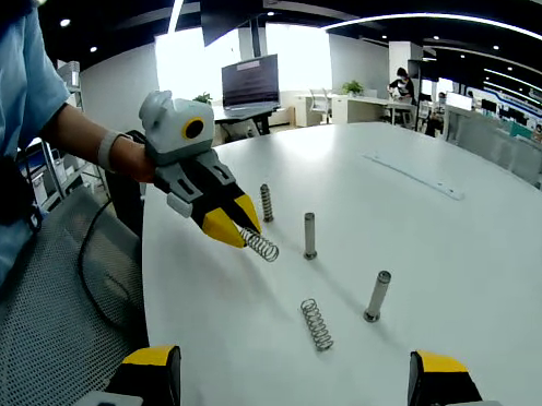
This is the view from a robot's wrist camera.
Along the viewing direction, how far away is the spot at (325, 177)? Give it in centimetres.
The camera is 49.4cm from the spot at (325, 177).
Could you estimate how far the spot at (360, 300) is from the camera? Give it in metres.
The camera is 0.212m from the spot at (360, 300).
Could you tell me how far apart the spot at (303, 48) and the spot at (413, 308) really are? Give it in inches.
Just about 211.5in.
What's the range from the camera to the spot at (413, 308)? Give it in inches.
Somewhere near 7.5in.
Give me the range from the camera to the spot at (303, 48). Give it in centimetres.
Around 421.4cm.
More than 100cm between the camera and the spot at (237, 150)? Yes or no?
No.
